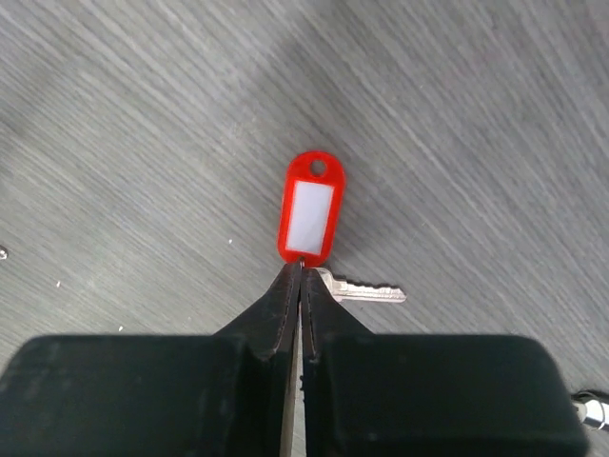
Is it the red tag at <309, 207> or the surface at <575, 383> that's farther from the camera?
That would be the surface at <575, 383>.
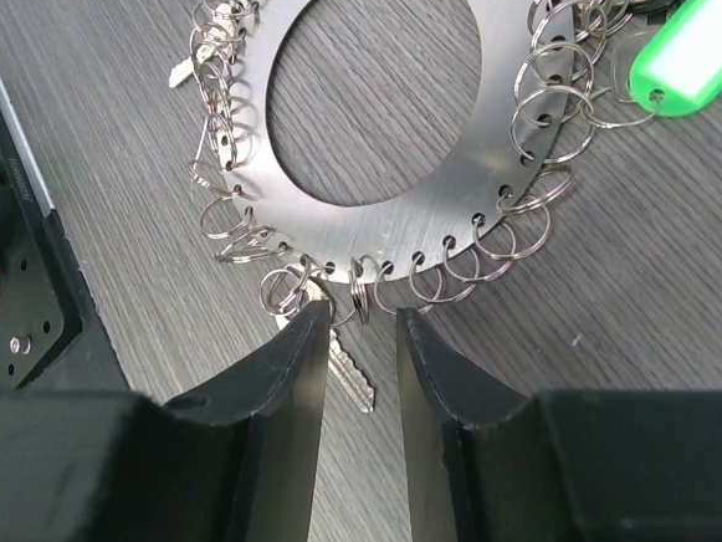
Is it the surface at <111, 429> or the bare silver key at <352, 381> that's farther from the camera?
That would be the bare silver key at <352, 381>.
